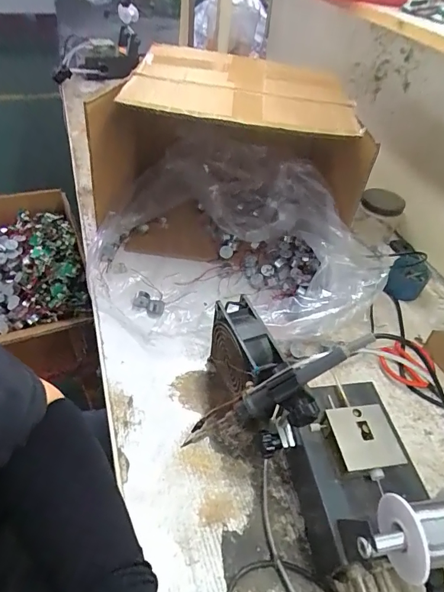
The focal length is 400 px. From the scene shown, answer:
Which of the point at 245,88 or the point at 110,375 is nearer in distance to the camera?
the point at 110,375

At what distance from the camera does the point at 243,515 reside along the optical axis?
0.434 m

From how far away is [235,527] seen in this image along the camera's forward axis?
425mm

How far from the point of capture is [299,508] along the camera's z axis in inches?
17.55

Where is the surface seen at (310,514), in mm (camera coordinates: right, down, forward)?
(97, 239, 438)

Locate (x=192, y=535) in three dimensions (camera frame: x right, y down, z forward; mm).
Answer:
(-30, 248, 415)

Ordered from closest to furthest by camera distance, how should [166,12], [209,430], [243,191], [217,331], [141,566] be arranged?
[141,566], [209,430], [217,331], [243,191], [166,12]

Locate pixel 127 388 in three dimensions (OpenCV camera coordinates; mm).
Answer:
(-124, 121, 525)

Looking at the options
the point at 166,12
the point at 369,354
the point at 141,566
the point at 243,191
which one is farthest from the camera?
the point at 166,12

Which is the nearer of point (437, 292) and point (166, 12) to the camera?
point (437, 292)

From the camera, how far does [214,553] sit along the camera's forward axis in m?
0.406

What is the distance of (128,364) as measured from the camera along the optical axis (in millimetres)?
552

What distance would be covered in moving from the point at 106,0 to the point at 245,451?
232.7cm

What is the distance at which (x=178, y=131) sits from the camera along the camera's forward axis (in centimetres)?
78.6

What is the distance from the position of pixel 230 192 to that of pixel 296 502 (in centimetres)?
59.5

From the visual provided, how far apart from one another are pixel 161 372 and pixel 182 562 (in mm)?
224

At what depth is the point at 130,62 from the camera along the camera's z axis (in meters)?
1.207

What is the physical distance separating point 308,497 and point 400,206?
57.8 centimetres

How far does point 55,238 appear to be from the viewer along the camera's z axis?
818 millimetres

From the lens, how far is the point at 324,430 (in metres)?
0.424

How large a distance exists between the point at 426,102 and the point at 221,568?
0.762 meters

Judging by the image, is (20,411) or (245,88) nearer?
(20,411)

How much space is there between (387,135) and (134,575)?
870 mm
